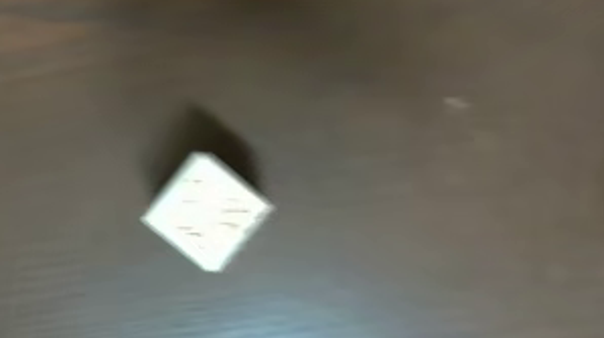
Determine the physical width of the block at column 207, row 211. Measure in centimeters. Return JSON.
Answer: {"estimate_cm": 3.2}
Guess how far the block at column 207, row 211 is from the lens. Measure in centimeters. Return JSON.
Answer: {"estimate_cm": 22.1}
